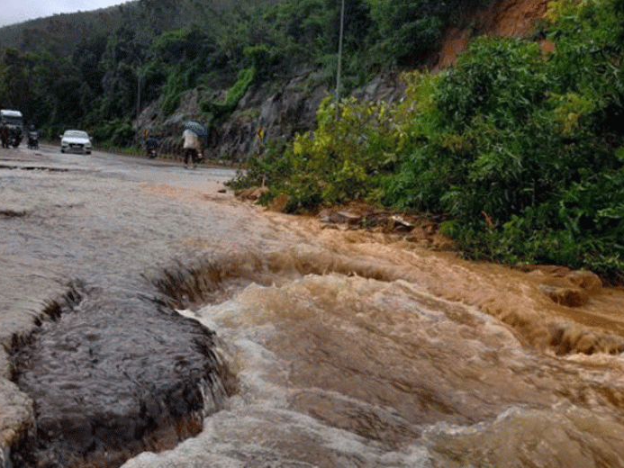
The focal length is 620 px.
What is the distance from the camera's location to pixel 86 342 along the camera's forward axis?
2879mm

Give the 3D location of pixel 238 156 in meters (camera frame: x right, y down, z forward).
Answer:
(-4.71, -4.96, 39.76)

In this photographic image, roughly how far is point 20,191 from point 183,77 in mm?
46128

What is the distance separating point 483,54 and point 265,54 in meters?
36.0

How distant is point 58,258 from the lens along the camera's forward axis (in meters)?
4.53

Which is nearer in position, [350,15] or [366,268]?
[366,268]

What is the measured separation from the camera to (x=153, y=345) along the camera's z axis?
2937mm

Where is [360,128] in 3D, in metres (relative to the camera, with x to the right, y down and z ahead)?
(0.79, -1.72, 10.17)

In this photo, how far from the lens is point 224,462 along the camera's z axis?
7.15 ft

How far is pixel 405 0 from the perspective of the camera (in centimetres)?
2897

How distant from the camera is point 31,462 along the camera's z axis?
77.2 inches

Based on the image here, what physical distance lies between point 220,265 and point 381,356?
2.17 meters

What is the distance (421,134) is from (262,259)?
163 inches

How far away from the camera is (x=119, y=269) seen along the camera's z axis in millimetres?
4436

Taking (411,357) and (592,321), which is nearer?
(411,357)

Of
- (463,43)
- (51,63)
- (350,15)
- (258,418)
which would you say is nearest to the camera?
(258,418)

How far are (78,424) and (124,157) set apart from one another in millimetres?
33695

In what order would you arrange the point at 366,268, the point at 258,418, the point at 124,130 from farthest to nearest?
the point at 124,130 > the point at 366,268 > the point at 258,418

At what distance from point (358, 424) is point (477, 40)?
6942 mm

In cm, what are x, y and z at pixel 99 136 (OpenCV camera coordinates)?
(-1933, -889, 5671)

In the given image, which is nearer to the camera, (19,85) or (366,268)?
(366,268)

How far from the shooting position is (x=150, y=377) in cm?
259

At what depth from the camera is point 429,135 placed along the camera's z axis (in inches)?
329
